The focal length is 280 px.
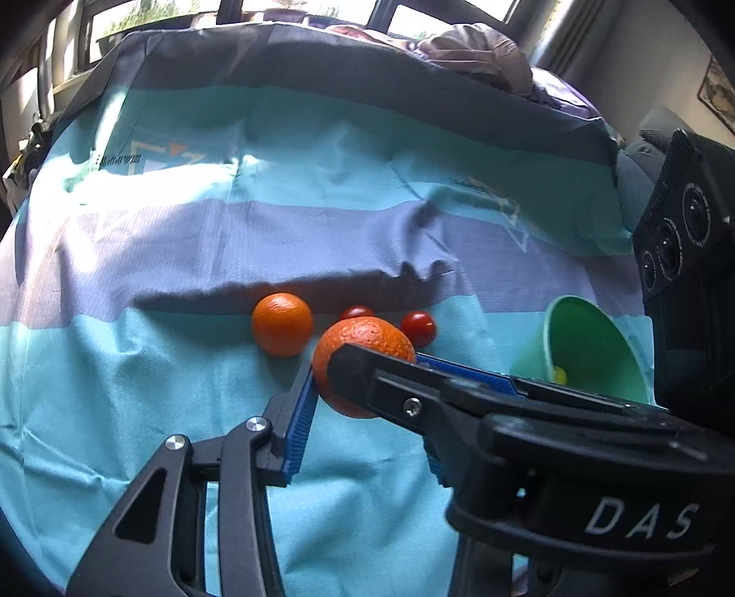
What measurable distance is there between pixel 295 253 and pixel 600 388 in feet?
1.254

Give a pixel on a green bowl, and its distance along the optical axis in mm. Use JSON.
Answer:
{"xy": [586, 349], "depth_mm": 261}

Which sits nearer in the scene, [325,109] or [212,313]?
[212,313]

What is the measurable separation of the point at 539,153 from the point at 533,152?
1.6 cm

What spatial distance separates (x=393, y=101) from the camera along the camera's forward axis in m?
0.415

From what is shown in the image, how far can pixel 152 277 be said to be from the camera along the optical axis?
18.8 cm

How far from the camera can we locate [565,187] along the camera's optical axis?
50.4cm

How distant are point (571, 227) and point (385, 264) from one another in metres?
0.561

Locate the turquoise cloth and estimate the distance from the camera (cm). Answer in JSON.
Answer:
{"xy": [138, 391], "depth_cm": 13.2}

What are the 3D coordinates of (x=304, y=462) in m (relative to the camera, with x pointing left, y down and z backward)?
(0.043, 0.108, -0.162)

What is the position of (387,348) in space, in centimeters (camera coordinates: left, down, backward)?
(-0.7, 1.8, -10.2)

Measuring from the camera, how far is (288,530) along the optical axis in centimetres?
12.0

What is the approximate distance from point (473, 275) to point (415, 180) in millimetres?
190

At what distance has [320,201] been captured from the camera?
318 millimetres

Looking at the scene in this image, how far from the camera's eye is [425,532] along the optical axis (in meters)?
0.143

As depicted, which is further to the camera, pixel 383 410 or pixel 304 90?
pixel 304 90

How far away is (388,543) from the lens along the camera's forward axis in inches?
5.43

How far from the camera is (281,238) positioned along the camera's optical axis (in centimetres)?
25.9
